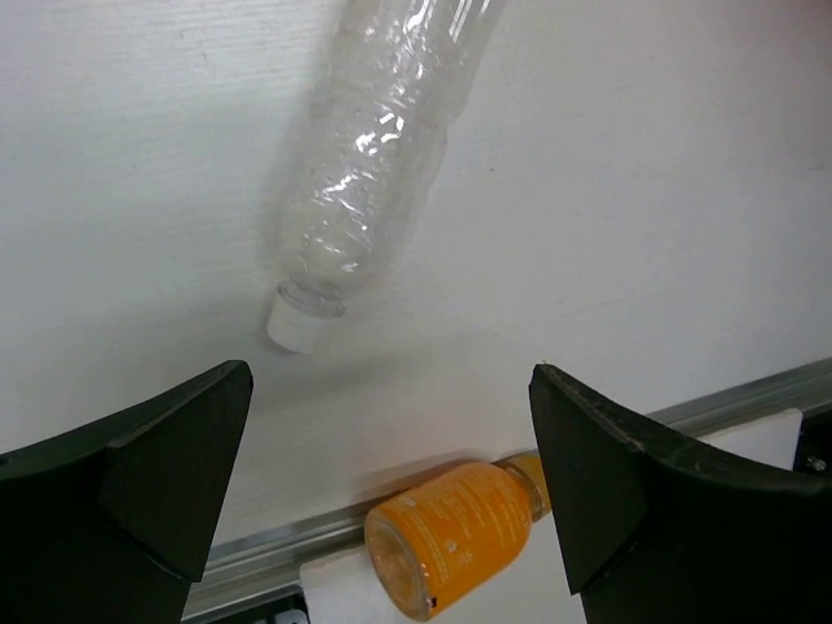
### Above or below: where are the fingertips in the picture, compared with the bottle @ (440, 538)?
above

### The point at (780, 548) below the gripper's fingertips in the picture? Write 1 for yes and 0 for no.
1

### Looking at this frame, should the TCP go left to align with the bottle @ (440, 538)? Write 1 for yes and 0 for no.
0

